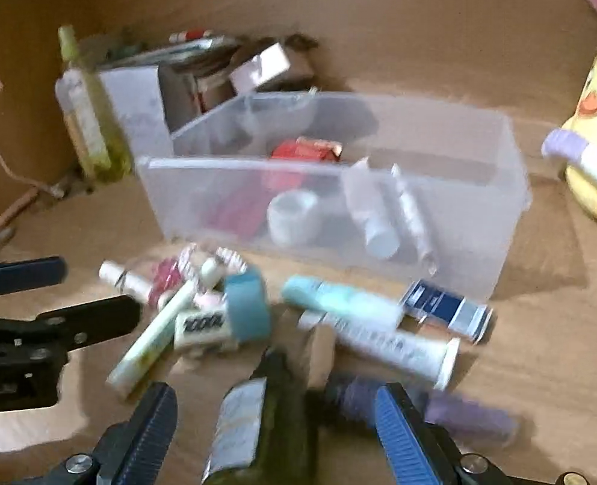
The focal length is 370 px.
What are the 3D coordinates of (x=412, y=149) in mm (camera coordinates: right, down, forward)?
(106, -89, 330)

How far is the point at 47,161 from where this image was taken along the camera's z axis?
46.3 centimetres

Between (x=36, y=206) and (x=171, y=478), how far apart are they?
0.46 meters

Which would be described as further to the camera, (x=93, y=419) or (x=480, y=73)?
(x=480, y=73)

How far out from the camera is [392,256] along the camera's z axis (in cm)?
22.2

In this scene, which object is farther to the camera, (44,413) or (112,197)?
(112,197)

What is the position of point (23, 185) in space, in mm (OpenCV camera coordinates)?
(-395, -100, 431)

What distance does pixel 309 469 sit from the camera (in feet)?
0.36

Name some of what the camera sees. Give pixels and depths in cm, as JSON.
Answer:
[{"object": "wooden desk", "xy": [552, 379], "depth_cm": 15.7}, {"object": "dark green bottle", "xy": [259, 458], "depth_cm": 10.1}, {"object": "purple tube", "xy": [460, 410], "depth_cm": 13.3}]

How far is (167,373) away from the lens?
0.19 m

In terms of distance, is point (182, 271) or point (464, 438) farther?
point (182, 271)

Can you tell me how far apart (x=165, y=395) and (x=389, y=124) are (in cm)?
30.2

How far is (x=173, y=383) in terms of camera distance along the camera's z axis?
18.5 cm

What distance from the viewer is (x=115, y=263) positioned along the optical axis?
287 millimetres

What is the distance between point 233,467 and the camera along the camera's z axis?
9.8cm

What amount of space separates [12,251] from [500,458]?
0.49m

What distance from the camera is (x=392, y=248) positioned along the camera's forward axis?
21.8 cm

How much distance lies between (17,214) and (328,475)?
20.76 inches
